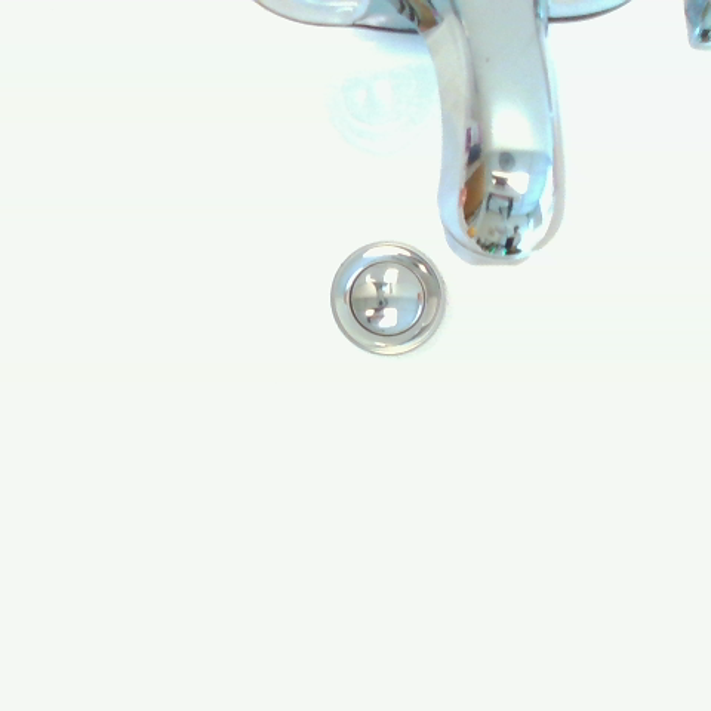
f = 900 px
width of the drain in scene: 0.06 m
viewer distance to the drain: 0.48 m
